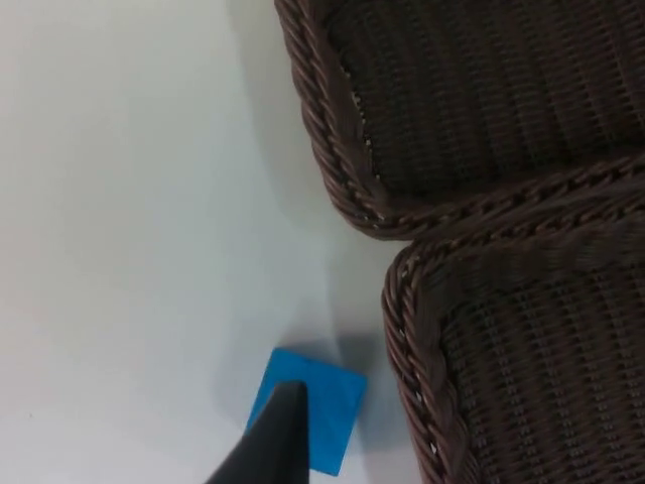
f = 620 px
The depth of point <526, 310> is 0.350 m.
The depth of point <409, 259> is 0.297 m.
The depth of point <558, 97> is 0.365 m.
